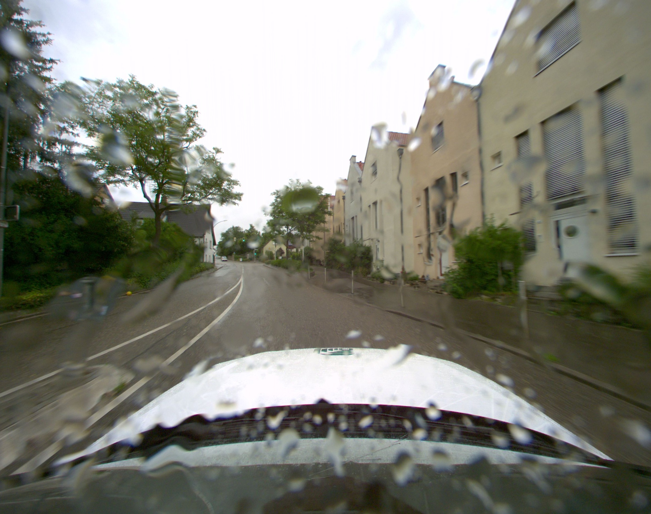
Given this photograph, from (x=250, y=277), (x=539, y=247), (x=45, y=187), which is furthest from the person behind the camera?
(x=250, y=277)

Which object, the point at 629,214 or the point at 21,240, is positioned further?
the point at 21,240

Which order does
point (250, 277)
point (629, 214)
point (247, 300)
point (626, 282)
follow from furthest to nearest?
point (250, 277) → point (247, 300) → point (629, 214) → point (626, 282)

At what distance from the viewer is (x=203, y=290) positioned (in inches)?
490

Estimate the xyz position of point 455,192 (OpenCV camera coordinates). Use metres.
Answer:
(5.71, -2.83, 11.05)

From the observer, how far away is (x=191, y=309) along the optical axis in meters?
7.90

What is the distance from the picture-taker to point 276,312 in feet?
22.9

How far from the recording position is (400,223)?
14123 mm

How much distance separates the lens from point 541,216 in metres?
7.31

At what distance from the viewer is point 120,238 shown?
44.4ft

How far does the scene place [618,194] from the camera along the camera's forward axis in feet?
18.8

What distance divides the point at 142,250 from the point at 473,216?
19.5m

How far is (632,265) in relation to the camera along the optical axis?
4.87 metres

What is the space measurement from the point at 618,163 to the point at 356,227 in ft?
53.4

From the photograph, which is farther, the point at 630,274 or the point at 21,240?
the point at 21,240

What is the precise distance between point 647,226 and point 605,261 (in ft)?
3.31

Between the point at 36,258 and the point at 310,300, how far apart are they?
1225 cm

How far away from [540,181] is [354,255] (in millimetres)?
11464

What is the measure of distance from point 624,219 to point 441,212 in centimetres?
653

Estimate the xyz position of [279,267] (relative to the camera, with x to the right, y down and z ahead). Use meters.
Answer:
(-5.72, 1.32, 27.47)

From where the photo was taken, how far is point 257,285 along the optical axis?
1434 centimetres

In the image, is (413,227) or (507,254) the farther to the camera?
(413,227)

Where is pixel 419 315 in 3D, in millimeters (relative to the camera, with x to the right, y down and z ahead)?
(2058, 1361, 5599)
